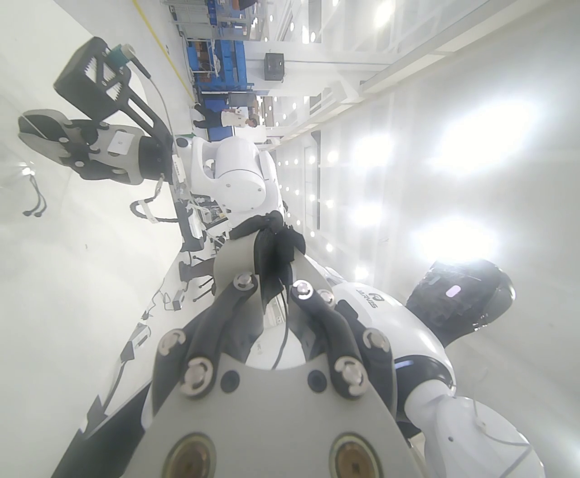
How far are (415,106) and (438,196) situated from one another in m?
1.361

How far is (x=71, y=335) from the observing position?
27.3cm

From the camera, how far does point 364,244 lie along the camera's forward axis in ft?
15.071

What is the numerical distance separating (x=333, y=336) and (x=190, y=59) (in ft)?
19.891

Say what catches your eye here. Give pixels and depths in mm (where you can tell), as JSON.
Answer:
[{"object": "white table", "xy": [68, 281], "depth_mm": 282}, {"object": "black zip tie", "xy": [286, 331]}]

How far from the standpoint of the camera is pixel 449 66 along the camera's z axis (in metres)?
2.361

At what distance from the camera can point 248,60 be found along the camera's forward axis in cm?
410.2

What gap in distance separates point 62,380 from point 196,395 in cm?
34.3

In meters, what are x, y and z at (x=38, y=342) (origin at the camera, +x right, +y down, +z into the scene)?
(-0.280, 0.123, 0.235)

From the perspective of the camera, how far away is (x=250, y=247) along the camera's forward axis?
0.402 ft

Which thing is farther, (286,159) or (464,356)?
(286,159)

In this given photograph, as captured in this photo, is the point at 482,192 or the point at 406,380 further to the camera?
the point at 482,192

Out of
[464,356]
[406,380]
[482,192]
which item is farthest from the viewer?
[464,356]

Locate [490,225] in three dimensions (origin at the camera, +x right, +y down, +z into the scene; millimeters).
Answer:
(2230, -125, 2133)

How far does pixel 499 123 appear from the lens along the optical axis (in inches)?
69.77

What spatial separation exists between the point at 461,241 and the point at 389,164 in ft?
5.471

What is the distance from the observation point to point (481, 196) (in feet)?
7.148

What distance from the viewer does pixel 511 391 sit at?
2406 millimetres
